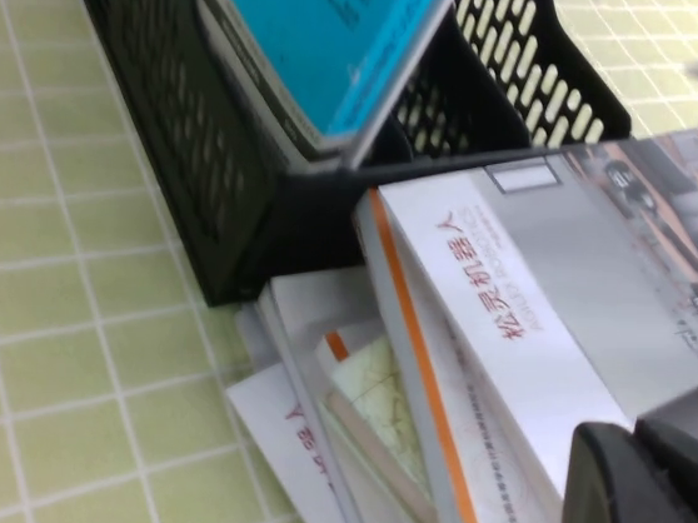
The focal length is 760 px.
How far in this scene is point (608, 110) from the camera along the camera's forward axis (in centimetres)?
41.0

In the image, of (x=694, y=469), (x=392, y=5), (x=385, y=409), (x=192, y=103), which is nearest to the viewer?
(x=694, y=469)

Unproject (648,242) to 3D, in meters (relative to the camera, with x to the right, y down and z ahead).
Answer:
(0.127, -0.008, 0.327)

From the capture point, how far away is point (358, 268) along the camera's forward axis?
0.359 m

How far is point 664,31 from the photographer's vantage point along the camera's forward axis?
0.636m

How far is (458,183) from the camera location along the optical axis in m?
0.311

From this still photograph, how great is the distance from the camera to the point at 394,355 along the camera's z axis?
0.296m

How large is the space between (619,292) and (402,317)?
88mm

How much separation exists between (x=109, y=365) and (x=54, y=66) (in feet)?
0.573

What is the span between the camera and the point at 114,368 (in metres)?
0.328

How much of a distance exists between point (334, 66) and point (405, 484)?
153 millimetres

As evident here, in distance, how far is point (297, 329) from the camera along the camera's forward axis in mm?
329

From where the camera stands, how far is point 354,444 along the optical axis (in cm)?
29.1

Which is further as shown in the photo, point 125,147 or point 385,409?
point 125,147

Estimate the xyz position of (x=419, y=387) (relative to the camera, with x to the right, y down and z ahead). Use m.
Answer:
(0.026, 0.047, 0.282)

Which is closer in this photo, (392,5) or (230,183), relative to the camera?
(392,5)

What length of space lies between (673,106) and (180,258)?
15.82 inches

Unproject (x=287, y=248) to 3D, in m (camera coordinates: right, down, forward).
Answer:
(-0.027, -0.006, 0.334)

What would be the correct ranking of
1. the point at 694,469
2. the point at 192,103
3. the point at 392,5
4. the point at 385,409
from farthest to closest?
the point at 192,103 > the point at 385,409 > the point at 392,5 > the point at 694,469

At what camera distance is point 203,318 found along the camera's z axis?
1.173 feet

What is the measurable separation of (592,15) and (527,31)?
0.614 ft

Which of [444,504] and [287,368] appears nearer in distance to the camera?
[444,504]

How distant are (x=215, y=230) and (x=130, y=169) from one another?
7.2 cm
